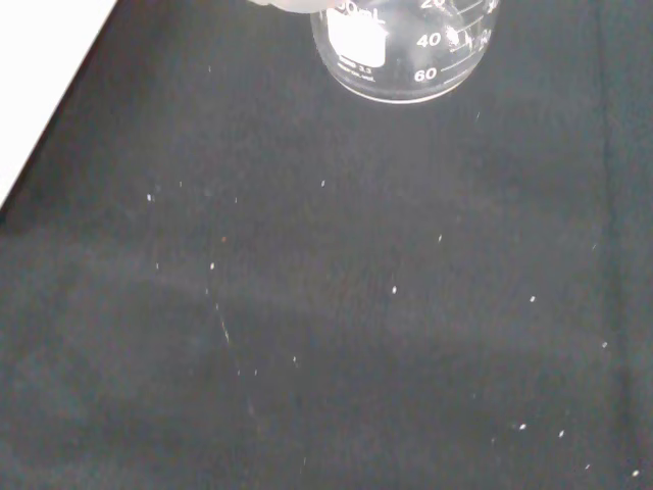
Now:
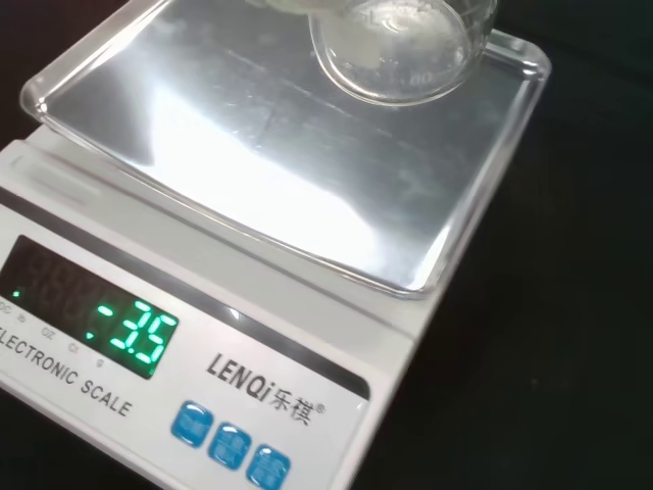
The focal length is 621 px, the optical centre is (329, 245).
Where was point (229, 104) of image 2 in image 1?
out of view
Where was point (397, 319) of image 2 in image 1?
out of view
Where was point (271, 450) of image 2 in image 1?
out of view
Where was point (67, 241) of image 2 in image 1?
out of view
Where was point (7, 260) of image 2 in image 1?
out of view
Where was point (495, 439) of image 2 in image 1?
[173, 115]
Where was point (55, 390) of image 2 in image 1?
out of view
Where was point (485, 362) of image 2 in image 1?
[159, 64]
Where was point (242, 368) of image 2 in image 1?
out of view
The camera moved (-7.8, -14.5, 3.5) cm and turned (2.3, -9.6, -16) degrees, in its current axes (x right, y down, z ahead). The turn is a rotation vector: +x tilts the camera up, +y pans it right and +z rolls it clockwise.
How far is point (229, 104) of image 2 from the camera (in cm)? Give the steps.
In image 1: out of view, so can't triangulate
Estimated depth ≈ 26.8 cm
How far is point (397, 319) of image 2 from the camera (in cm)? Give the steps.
In image 1: out of view, so can't triangulate
Estimated depth ≈ 23.4 cm
